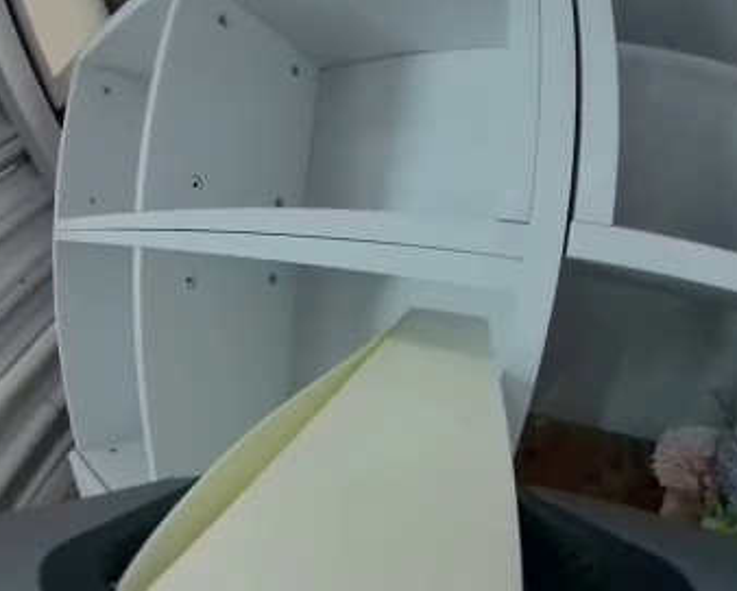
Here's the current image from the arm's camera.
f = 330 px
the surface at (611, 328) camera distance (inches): 23.1
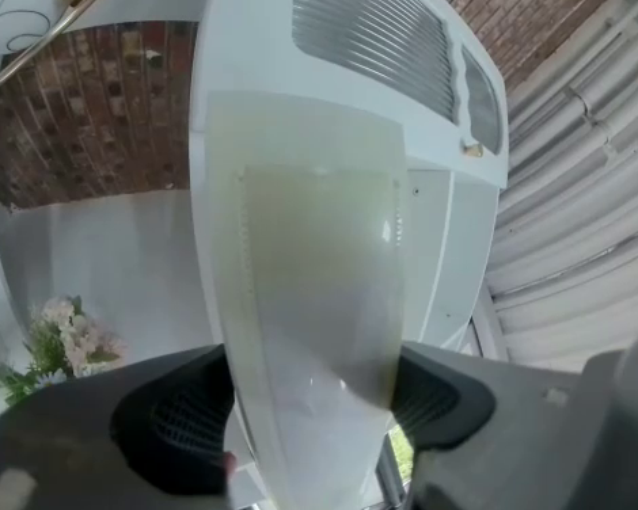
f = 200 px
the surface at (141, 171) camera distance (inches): 20.4
